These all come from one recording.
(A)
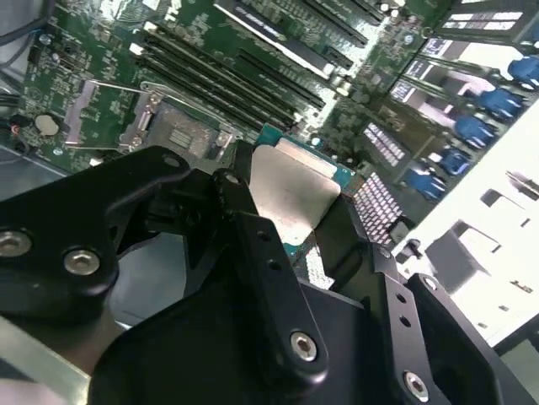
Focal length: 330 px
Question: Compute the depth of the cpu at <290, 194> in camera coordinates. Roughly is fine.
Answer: 15 centimeters

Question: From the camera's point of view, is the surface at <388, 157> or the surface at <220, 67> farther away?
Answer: the surface at <220, 67>

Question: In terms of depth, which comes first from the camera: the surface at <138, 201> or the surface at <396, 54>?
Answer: the surface at <138, 201>

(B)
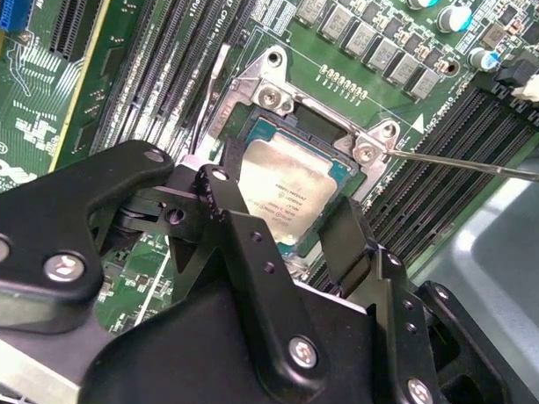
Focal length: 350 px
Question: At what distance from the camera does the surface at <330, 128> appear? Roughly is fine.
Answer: 14 centimeters

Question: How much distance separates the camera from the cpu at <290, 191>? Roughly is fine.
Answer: 15 centimeters

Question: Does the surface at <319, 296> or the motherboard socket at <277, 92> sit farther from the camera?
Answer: the motherboard socket at <277, 92>

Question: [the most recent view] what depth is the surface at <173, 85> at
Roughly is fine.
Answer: 14 centimeters

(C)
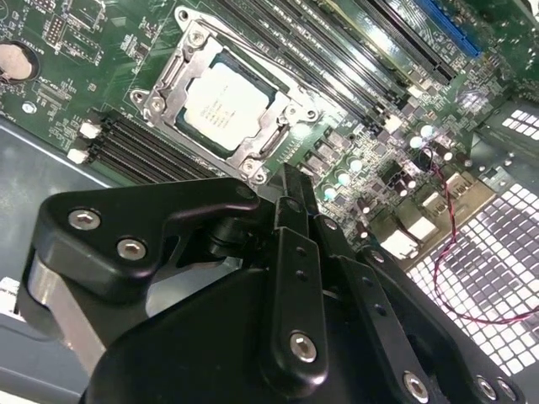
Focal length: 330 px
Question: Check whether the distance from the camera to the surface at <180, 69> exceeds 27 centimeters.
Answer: no

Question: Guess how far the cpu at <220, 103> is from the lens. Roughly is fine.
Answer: 21 centimeters

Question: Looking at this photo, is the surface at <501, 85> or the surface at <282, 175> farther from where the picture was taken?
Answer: the surface at <501, 85>

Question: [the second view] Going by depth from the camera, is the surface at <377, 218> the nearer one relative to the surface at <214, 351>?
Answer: no

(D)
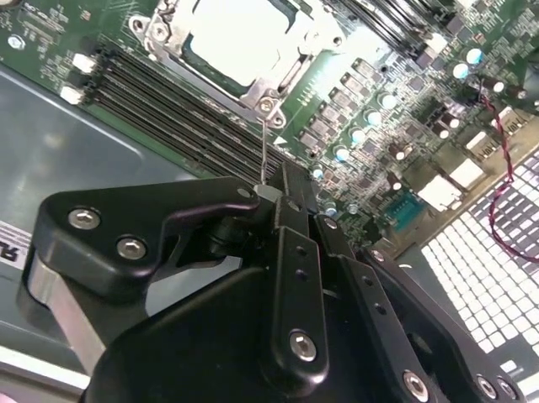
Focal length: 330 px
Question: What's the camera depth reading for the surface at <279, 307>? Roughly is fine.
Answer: 7 centimeters

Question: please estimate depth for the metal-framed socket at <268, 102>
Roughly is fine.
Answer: 20 centimeters

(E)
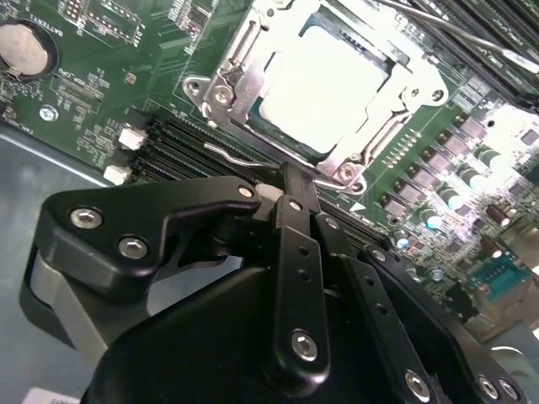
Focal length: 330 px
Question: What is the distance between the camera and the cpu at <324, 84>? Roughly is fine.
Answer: 14 centimeters

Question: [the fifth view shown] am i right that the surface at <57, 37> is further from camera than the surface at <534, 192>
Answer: no

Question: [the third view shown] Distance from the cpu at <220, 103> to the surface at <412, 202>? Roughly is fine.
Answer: 15 centimeters

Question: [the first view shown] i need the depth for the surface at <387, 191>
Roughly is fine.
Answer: 27 centimeters

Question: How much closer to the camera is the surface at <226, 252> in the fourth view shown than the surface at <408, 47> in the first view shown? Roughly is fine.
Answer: 18 centimeters

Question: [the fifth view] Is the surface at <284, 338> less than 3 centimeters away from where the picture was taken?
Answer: no

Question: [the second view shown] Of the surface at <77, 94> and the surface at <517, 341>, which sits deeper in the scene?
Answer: the surface at <517, 341>

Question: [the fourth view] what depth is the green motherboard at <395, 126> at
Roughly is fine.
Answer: 21 centimeters

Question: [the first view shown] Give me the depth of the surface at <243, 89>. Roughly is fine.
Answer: 30 centimeters

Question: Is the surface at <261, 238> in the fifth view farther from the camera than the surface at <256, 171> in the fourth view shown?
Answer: no

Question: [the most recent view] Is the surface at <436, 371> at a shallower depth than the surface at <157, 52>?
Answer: yes

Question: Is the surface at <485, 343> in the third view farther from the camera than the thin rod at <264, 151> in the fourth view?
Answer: no

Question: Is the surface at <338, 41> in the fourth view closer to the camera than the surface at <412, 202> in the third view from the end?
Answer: yes

